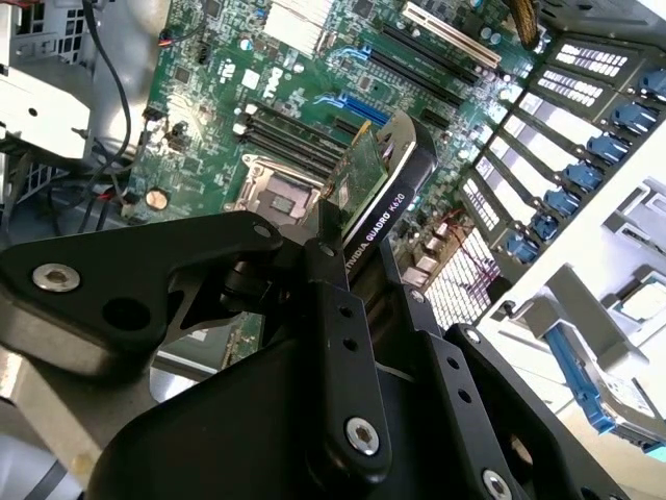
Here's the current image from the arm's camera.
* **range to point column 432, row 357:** 8.9 cm
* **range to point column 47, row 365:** 6.2 cm
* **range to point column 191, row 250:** 8.8 cm
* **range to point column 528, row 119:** 32.6 cm
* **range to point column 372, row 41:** 32.7 cm
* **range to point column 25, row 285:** 6.1 cm
